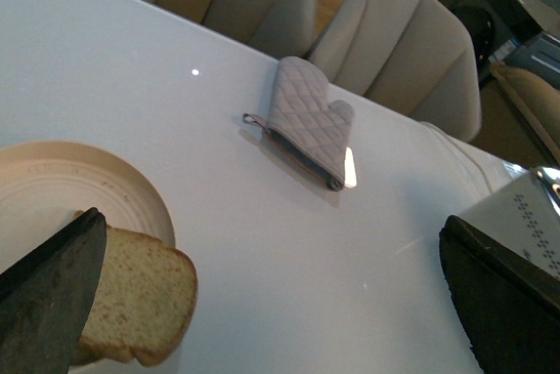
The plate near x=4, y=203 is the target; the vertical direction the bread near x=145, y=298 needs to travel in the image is up.
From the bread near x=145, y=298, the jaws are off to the right as seen in the photo.
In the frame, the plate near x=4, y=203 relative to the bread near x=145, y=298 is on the left.
